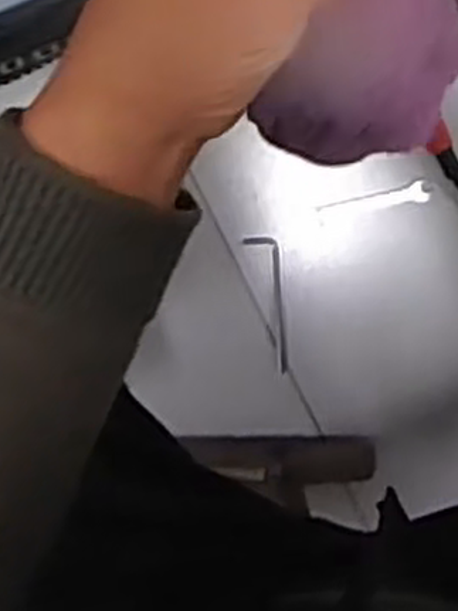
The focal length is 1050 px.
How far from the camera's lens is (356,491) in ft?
3.018

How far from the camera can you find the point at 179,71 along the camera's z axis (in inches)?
11.54

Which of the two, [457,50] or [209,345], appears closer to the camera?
[457,50]

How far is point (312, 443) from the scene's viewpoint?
0.921 metres

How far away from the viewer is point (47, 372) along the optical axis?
1.145 ft

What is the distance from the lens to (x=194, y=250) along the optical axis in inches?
34.97

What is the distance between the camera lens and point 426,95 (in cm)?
31.1

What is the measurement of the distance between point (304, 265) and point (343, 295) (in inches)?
1.74

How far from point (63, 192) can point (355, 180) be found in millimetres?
610

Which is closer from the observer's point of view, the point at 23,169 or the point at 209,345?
the point at 23,169

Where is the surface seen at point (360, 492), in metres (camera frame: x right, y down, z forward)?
(0.114, 0.161, 0.920)

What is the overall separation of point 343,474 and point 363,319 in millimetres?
134

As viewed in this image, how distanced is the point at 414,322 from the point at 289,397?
12.7cm

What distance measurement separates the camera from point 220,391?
909mm

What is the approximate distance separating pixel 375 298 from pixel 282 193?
0.405 ft

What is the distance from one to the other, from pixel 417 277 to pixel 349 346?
3.36 inches

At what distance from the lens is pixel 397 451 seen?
0.921 m

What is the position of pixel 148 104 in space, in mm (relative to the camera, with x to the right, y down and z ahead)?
(-23, -57, 299)

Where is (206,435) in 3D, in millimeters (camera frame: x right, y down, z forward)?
(-19, 110, 905)

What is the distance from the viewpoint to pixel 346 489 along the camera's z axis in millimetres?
918
